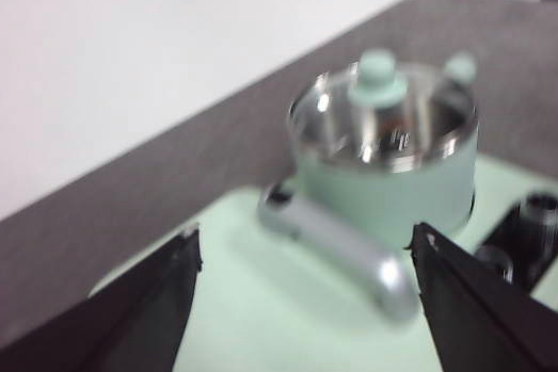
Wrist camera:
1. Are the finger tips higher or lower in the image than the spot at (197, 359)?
The finger tips are higher in the image.
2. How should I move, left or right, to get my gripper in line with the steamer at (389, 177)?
It's right for the steamer at (389, 177).
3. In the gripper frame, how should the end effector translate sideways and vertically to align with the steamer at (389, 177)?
You'd move 2.3 inches right and 3.4 inches down.
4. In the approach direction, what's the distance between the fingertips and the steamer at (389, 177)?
Roughly 8.1 inches.
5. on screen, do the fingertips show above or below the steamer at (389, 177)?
In the image, the fingertips are below the steamer at (389, 177).
